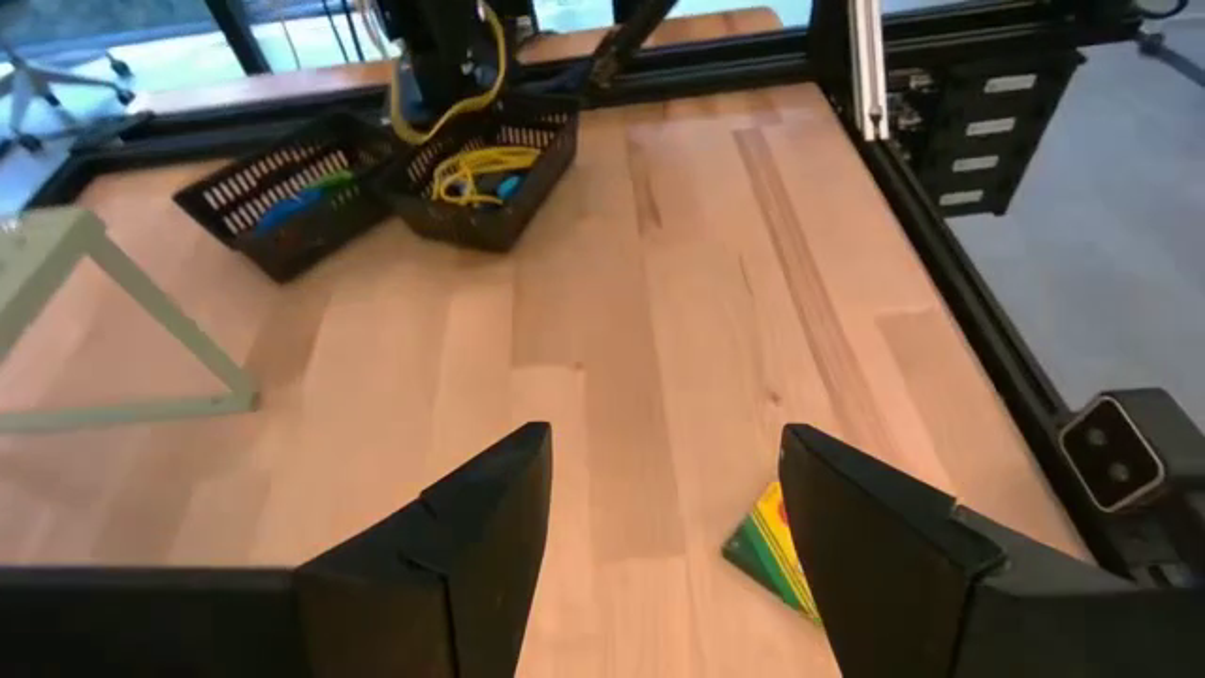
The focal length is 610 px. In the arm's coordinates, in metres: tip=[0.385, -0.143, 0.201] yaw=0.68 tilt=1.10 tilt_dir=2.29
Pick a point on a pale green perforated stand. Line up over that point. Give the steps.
Pale green perforated stand: at (57, 236)
Spot straight below the gripper: below the picture
Error right in the picture: about -0.259 m
Error up in the picture: about 0.158 m
Picture right, in the arm's axes = (cos(yaw), sin(yaw)) = (cos(0.68), sin(0.68)) = (0.778, 0.629)
Picture up, in the arm's axes = (-sin(yaw), cos(yaw)) = (-0.629, 0.778)
Move = error right * picture right + error up * picture up = -0.259 * (0.778, 0.629) + 0.158 * (-0.629, 0.778) = (-0.301, -0.040) m
New position = tip + move = (0.385, -0.143) + (-0.301, -0.040) = (0.084, -0.183) m
Length of the move = sqrt((-0.301)^2 + (-0.040)^2) = 0.304 m
Lined up already (within 0.02 m)? 0.304 >= 0.02, so no
